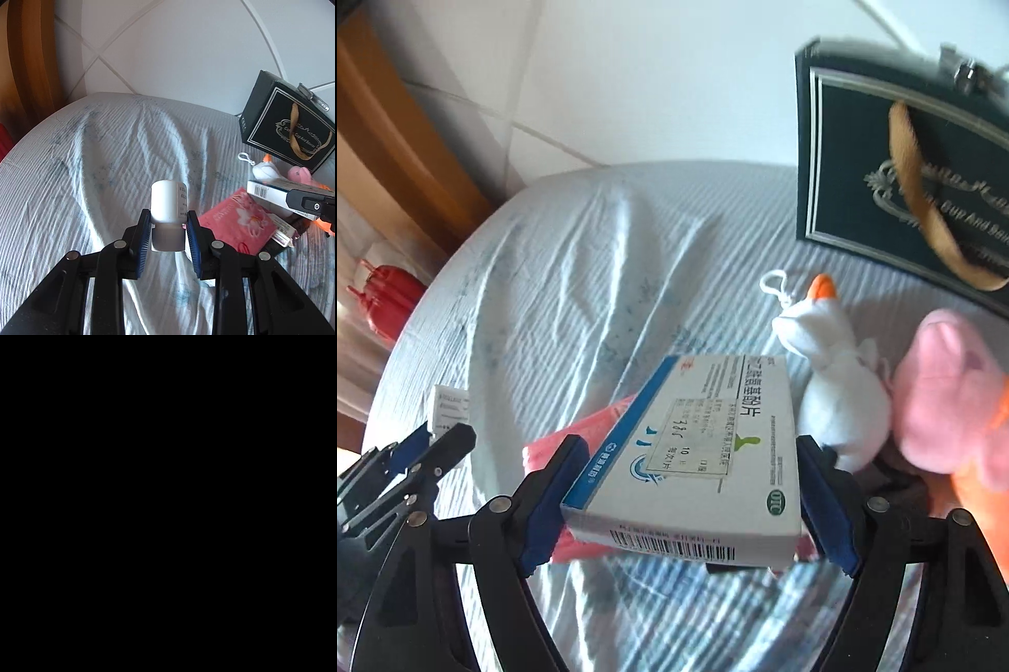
Query: Does the camera see the medicine box at (x=696, y=454) at a greater distance than the pink toy at (x=954, y=398)?
Result: Nope
Query: Work out how far the point at (x=730, y=267) is from the camera's viewpoint.
Result: 27.9 centimetres
Query: What's the distance from my viewpoint to the point at (x=862, y=400)?
Result: 14.8 centimetres
Query: How far back from the lens is the toy duck at (x=841, y=393)?
Result: 15.2 centimetres
Query: Find the real distance, not the image one, between the toy duck at (x=841, y=393) and the medicine box at (x=696, y=454).
Result: 9.8 centimetres
Query: The point at (x=549, y=164) vs the point at (x=865, y=379): how much deeper into the scene is the first?
Result: 30.4 centimetres
